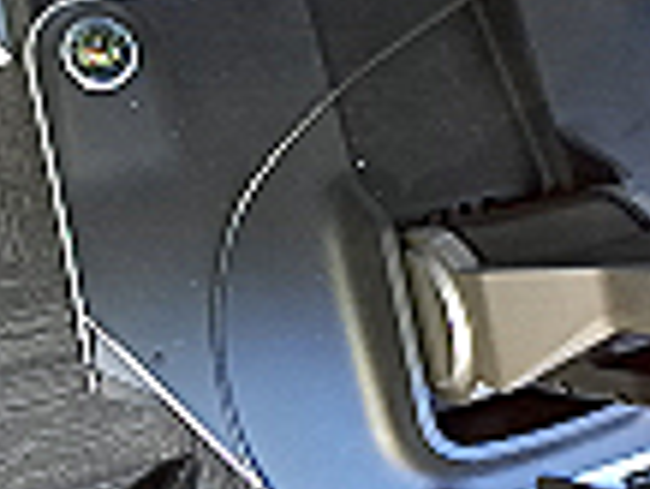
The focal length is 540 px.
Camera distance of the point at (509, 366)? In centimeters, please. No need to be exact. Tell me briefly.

The point at (509, 366) has a depth from the camera of 32cm.

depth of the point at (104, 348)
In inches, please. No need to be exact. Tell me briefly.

Seen from the camera, the point at (104, 348) lies at a depth of 15in.

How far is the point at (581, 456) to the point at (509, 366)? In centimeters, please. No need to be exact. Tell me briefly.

The segment joining the point at (581, 456) and the point at (509, 366) has a length of 20cm.

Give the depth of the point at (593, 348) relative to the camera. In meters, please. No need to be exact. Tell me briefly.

The point at (593, 348) lies at roughly 0.29m from the camera.

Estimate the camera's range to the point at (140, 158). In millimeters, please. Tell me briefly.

Measured from the camera, the point at (140, 158) is 393mm away.

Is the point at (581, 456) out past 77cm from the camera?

nope

